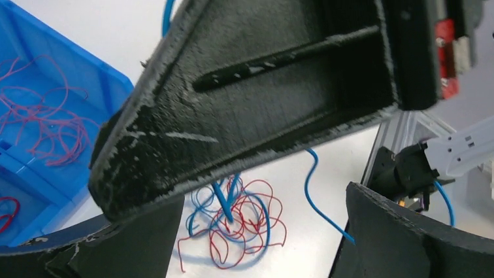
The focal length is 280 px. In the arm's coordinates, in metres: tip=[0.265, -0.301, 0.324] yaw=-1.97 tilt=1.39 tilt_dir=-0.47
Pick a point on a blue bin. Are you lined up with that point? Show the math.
Blue bin: at (49, 187)
Where the gripper would land if lowered straight down: (263, 189)
Offset right in the picture: about -0.169 m
Offset up in the picture: about 0.058 m
Picture right, in the arm's axes = (cos(yaw), sin(yaw)) = (cos(-1.97), sin(-1.97)) = (-0.389, -0.921)
Picture up, in the arm's axes = (-sin(yaw), cos(yaw)) = (0.921, -0.389)
Move = offset right * picture right + offset up * picture up = -0.169 * (-0.389, -0.921) + 0.058 * (0.921, -0.389) = (0.119, 0.133) m
Target = tip + move = (0.265, -0.301) + (0.119, 0.133) = (0.384, -0.168) m
Distance to move = sqrt(0.119^2 + 0.133^2) = 0.178 m
Lined up (within 0.02 m)? 0.178 >= 0.02, so no
